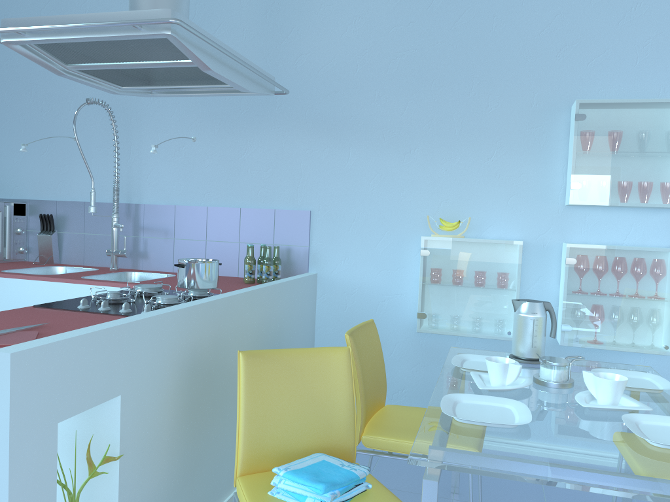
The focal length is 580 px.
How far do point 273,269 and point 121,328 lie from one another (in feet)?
4.74

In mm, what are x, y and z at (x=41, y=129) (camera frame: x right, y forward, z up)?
(-1733, 3426, 717)

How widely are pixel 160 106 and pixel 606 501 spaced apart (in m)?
2.87

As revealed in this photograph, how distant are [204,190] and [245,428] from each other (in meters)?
1.83

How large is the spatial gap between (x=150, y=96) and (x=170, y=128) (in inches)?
27.3

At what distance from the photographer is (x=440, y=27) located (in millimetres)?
2786

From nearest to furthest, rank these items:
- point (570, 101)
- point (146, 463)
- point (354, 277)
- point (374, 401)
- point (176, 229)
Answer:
point (146, 463)
point (374, 401)
point (570, 101)
point (354, 277)
point (176, 229)

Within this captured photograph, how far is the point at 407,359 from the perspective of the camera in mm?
2896

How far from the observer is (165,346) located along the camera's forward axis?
163 centimetres

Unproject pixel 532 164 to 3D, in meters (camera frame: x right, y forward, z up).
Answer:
(0.92, 2.70, 0.40)

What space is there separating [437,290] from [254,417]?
1310 mm

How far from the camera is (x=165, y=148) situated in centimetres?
321

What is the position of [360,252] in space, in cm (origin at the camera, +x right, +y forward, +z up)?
(13, 294, -1)

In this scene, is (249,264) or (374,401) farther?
(249,264)

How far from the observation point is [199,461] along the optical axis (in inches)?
73.8

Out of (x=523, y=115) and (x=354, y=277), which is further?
(x=354, y=277)

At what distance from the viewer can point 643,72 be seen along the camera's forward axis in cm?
256

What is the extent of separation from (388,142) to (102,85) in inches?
52.6

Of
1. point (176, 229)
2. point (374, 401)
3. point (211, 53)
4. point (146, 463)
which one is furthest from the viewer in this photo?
point (176, 229)

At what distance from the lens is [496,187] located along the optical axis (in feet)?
9.01

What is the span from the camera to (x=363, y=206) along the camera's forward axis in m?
2.92

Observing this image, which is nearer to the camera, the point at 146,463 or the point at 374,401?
the point at 146,463

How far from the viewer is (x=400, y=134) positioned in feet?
9.38
